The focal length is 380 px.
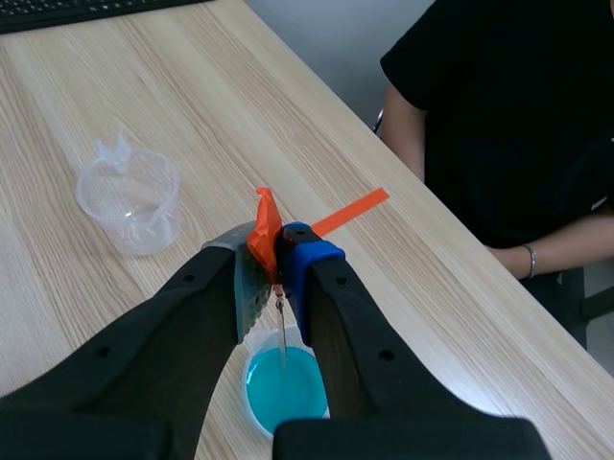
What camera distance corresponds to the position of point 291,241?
0.11 meters

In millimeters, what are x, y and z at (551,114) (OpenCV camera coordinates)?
(354, -169, 552)

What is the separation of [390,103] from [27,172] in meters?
0.58

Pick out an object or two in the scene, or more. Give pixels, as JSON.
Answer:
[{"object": "orange tag", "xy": [261, 229]}]

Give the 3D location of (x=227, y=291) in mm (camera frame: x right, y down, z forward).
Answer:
(-23, 17, 100)

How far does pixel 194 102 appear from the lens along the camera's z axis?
1.802 feet

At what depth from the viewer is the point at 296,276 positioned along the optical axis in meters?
0.10

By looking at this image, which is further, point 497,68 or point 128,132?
point 497,68

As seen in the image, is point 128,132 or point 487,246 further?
point 487,246

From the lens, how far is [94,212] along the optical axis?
0.38 metres

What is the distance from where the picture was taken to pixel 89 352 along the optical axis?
0.06 metres

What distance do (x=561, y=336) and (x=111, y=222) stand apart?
1.754ft

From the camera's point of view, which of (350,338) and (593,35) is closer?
(350,338)

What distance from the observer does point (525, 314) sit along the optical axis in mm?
475

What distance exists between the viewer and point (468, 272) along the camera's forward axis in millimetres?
491

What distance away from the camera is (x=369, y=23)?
834 millimetres

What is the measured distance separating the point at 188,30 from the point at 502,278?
627 mm

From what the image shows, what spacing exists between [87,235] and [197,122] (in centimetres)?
21.4
